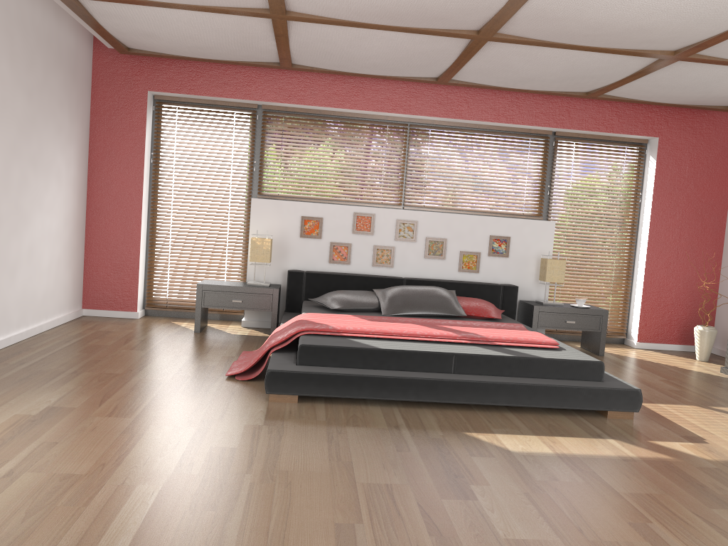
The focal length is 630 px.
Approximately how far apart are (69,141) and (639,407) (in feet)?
15.7

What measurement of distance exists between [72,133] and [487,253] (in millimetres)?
3849

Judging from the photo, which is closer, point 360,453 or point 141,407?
point 360,453

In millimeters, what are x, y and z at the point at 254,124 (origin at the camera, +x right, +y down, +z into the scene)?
(-1049, -1431, 6058)

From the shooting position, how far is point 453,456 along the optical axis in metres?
2.88

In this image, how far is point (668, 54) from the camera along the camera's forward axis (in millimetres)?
4401

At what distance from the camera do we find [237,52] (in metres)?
5.12

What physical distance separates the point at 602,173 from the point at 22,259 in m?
5.32

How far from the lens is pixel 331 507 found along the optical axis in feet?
7.43

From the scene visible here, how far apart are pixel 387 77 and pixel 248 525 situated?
446cm

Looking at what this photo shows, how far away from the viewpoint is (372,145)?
20.3ft

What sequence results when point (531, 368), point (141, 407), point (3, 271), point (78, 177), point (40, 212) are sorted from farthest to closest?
point (78, 177) → point (40, 212) → point (3, 271) → point (531, 368) → point (141, 407)

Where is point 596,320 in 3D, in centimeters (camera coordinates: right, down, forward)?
(211, 44, 573)

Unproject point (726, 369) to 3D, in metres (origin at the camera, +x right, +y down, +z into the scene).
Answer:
(3.05, 0.81, 5.30)

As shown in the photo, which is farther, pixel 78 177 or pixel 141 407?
pixel 78 177

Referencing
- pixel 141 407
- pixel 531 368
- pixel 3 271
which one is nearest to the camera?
pixel 141 407

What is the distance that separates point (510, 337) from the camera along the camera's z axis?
13.7 ft

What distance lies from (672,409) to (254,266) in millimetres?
3486

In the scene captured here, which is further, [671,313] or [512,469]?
[671,313]

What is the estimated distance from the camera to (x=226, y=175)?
6046 millimetres

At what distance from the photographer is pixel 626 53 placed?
4.44 m

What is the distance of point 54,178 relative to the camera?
5031mm

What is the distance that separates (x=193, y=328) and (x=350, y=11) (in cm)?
306
